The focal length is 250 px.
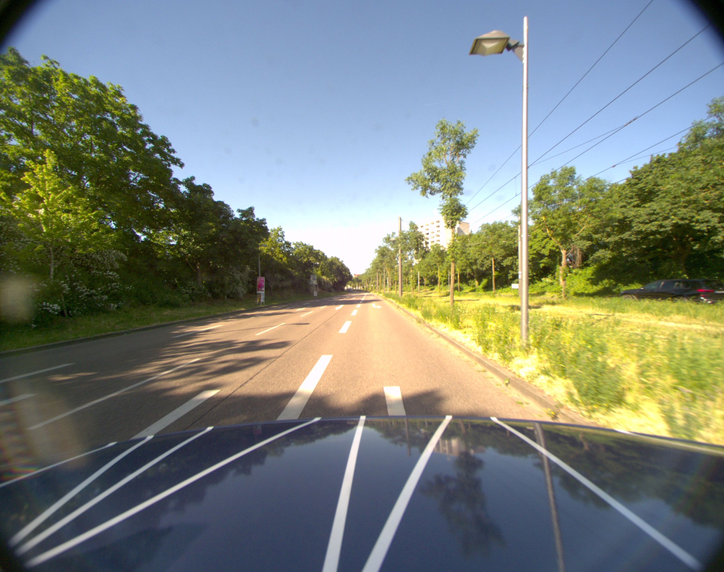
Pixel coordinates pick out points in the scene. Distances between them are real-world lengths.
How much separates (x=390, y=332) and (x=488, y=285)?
5245 cm

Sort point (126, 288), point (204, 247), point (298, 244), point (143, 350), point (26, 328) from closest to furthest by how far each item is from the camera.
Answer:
point (143, 350) → point (26, 328) → point (126, 288) → point (204, 247) → point (298, 244)

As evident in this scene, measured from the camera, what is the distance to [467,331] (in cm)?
741

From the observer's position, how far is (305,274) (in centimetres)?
5316

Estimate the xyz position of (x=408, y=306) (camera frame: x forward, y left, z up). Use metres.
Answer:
(15.16, -2.70, -1.06)

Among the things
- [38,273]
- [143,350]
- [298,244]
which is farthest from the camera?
[298,244]

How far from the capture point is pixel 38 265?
37.3ft

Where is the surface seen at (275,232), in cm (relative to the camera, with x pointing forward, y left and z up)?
(3365, 1163, 748)

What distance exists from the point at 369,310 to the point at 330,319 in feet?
15.4

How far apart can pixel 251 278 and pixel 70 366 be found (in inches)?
1140

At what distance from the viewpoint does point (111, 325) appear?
457 inches

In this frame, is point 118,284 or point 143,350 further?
point 118,284

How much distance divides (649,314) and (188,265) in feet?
103

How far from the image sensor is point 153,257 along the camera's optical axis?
21.7 meters

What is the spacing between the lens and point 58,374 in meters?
5.74

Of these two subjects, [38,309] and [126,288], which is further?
[126,288]

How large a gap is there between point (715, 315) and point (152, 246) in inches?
1291

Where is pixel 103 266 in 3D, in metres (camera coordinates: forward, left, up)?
(14.97, 15.31, 1.29)

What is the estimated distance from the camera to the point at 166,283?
19.9 m

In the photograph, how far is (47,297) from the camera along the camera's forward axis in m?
10.4

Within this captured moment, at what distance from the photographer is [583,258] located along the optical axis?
121 ft

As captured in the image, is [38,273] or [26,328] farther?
[38,273]

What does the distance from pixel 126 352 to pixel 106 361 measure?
110 centimetres
